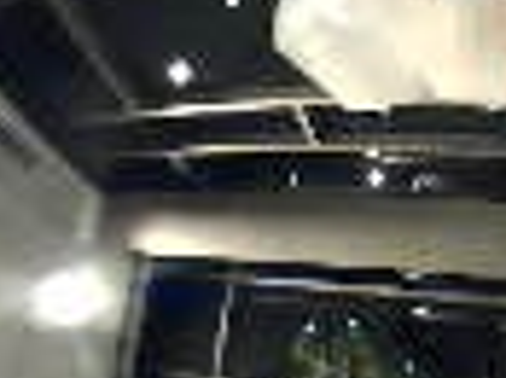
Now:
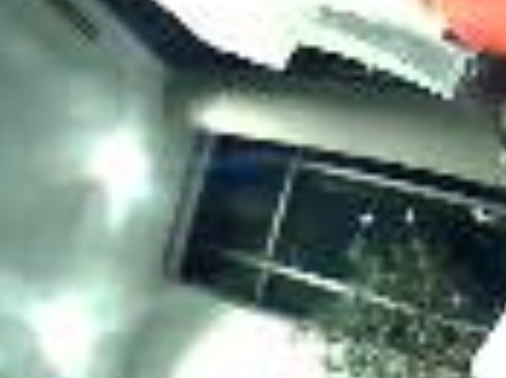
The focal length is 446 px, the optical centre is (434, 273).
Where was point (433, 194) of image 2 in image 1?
[376, 292]
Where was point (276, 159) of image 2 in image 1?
[215, 277]
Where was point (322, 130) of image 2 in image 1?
[258, 244]
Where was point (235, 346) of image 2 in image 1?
out of view
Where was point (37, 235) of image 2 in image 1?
out of view
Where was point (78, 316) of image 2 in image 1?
out of view
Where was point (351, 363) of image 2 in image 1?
out of view
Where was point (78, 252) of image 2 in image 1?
out of view
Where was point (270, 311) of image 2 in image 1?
out of view
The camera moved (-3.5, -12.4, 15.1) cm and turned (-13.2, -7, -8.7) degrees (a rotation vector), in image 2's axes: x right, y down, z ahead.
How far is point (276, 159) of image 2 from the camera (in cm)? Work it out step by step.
In image 1: (215, 277)
Lens distortion: too large to triangulate
Estimated depth ≈ 402.6 cm
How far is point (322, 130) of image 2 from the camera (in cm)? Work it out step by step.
In image 1: (258, 244)
Lens distortion: too large to triangulate
Estimated depth ≈ 298.0 cm
